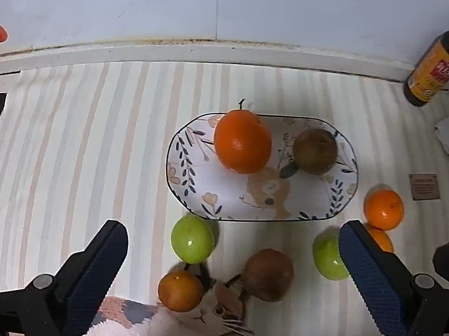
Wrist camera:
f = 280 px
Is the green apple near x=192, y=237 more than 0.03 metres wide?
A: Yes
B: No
A
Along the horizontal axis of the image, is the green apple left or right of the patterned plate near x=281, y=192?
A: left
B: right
A
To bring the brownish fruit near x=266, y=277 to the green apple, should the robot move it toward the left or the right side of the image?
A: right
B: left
B
